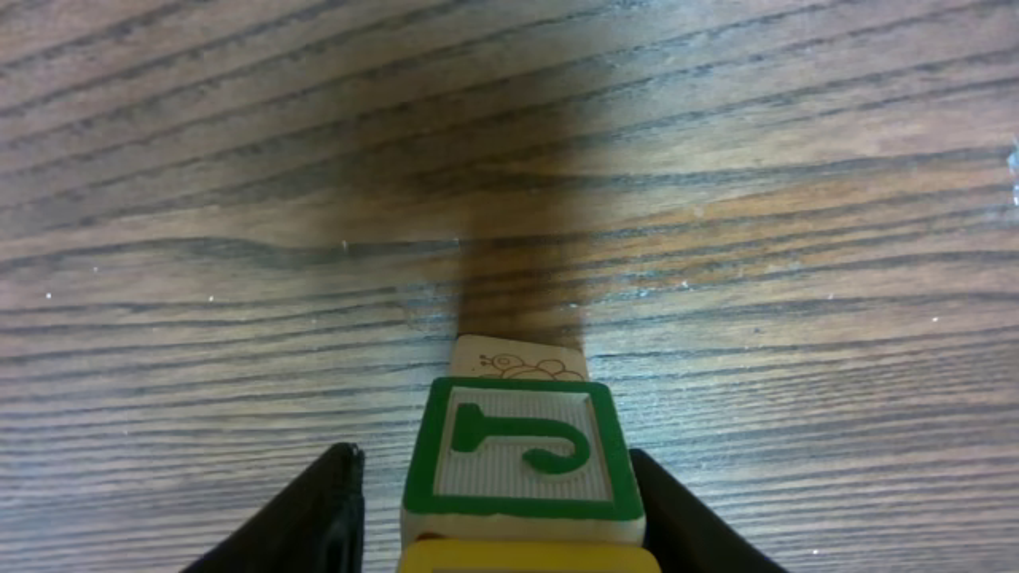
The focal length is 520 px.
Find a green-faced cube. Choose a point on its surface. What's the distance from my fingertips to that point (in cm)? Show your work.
Where the fingertips would meet: at (503, 473), depth ≈ 9.5 cm
Green-faced cube: at (521, 471), depth ≈ 7.3 cm
Ahead = object depth − fingertip depth = 7.3 − 9.5 = -2.2 cm
Right of the fingertips ≈ 0.3 cm
Down from the fingertips ≈ -0.8 cm
Total distance = √(ahead² + right² + down²) = √((-2.2)² + 0.3² + (-0.8)²) = 2.4 cm
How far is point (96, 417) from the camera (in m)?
0.130
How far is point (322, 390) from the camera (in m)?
0.125
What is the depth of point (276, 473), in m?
0.135
